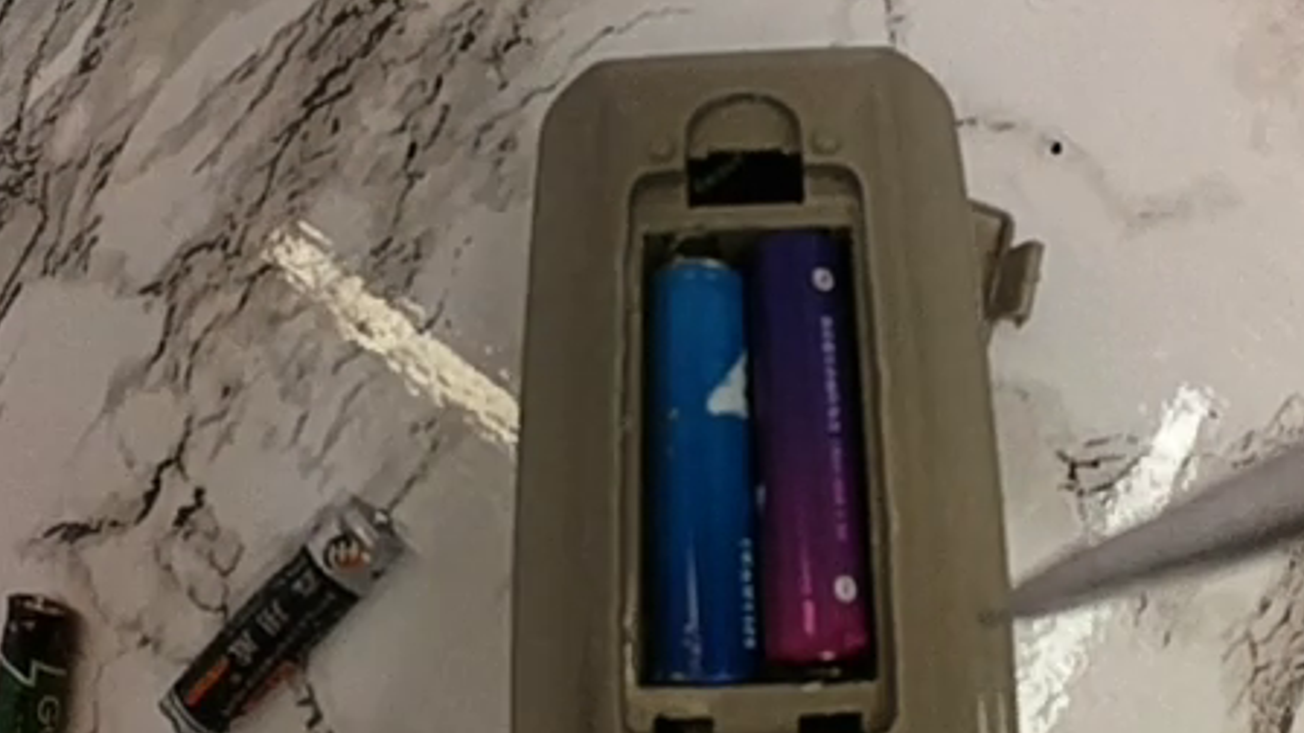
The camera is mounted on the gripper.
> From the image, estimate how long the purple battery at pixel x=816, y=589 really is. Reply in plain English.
Lengthwise, the purple battery at pixel x=816, y=589 comes in at around 0.043 m.
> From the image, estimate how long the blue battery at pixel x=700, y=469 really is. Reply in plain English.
Lengthwise, the blue battery at pixel x=700, y=469 comes in at around 0.041 m.
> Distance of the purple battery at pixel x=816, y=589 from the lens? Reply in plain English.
The camera's distance to the purple battery at pixel x=816, y=589 comes out to 0.087 m.
